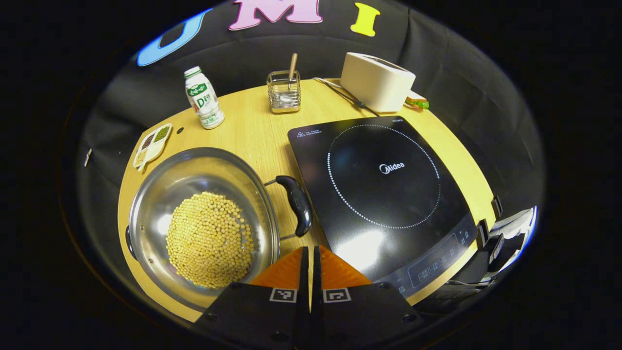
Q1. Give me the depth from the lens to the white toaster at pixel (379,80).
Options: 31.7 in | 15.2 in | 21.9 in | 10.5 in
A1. 10.5 in

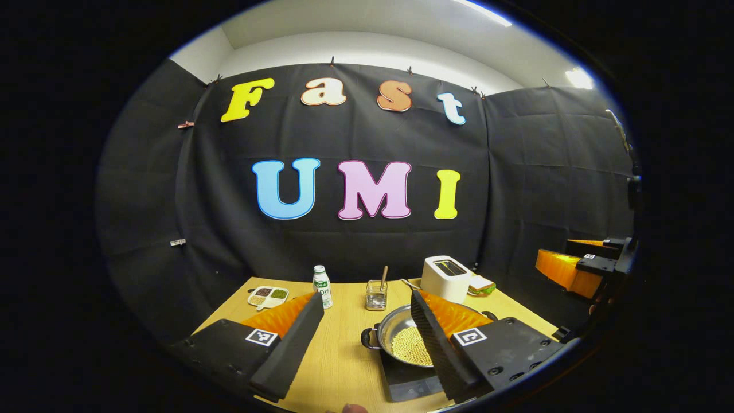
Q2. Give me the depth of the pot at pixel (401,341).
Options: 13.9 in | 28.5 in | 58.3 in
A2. 13.9 in

